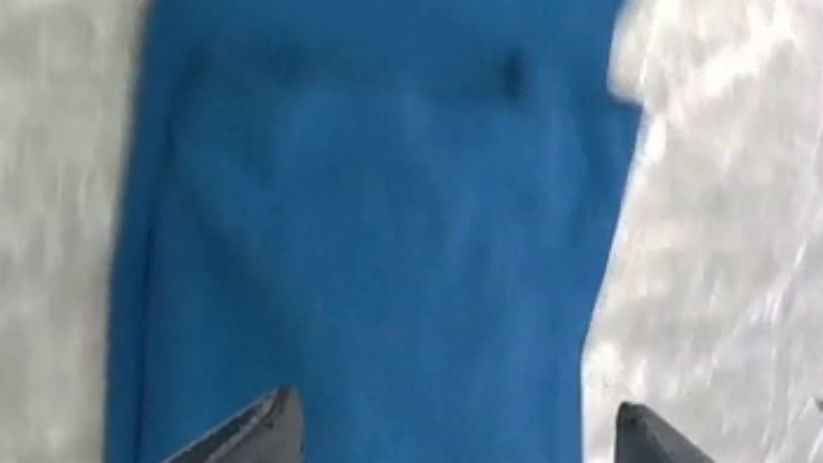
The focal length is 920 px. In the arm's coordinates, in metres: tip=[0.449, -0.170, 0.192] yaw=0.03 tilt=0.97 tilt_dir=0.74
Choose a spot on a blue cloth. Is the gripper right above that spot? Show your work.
Blue cloth: pixel (384, 144)
Going straight down, the gripper lands at: (17, 239)
Gap right in the picture ≈ 0.130 m
Gap up in the picture ≈ 0.016 m
Picture right, in the arm's axes = (cos(yaw), sin(yaw)) = (cos(0.03), sin(0.03)) = (1.000, 0.030)
Picture up, in the arm's axes = (-sin(yaw), cos(yaw)) = (-0.030, 1.000)
Move = gap right * picture right + gap up * picture up = 0.130 * (1.000, 0.030) + 0.016 * (-0.030, 1.000) = (0.130, 0.020) m
Target = tip + move = (0.449, -0.170) + (0.130, 0.020) = (0.579, -0.150) m
Distance to move = sqrt(0.130^2 + 0.020^2) = 0.132 m
Lined up (within 0.02 m)? 0.132 >= 0.02, so no
